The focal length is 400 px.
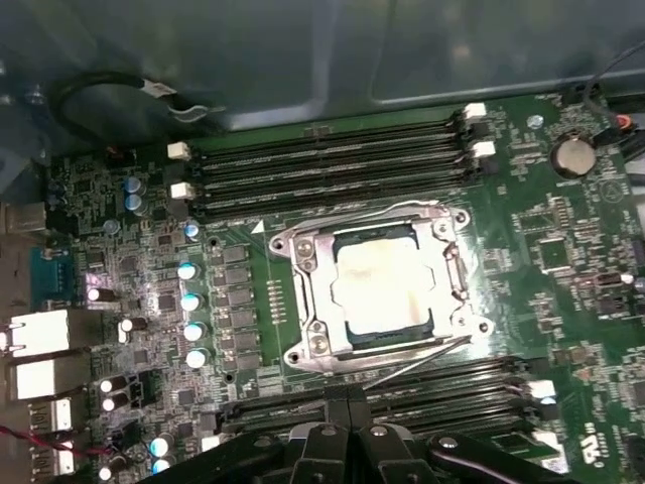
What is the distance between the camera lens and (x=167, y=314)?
7.64 inches

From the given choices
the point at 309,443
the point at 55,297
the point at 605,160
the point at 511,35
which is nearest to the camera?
the point at 309,443

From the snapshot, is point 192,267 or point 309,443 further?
point 192,267

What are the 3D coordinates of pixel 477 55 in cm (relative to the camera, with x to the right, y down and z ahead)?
(7.1, -8.6, 17.9)

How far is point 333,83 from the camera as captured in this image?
0.184 m

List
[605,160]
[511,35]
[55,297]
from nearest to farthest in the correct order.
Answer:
[511,35] → [55,297] → [605,160]

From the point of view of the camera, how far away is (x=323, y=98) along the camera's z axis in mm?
196

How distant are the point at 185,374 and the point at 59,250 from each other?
87 millimetres

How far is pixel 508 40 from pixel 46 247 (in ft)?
0.764

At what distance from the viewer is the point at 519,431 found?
0.183m

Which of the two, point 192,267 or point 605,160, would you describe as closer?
point 192,267

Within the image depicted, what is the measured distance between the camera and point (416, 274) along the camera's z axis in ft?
0.636

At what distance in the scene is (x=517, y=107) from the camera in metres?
0.217

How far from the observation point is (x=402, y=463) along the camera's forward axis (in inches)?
3.71

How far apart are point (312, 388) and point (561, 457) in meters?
0.118

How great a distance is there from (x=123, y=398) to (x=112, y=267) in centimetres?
6.2

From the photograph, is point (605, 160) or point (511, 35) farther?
point (605, 160)

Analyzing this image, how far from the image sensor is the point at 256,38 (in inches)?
5.89

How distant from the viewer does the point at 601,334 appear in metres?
0.199

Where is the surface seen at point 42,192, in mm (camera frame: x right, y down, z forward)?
(-139, -27, 197)

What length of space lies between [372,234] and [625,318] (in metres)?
0.136

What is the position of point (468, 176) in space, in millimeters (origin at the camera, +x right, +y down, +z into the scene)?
(74, -35, 201)
